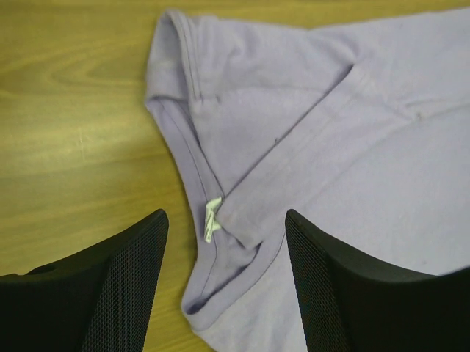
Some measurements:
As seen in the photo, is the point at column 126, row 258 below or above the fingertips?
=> Below
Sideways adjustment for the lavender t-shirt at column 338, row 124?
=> Right by 10 centimeters
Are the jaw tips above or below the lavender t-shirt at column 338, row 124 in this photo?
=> Below
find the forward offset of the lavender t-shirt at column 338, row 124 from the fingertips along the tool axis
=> 13 centimeters
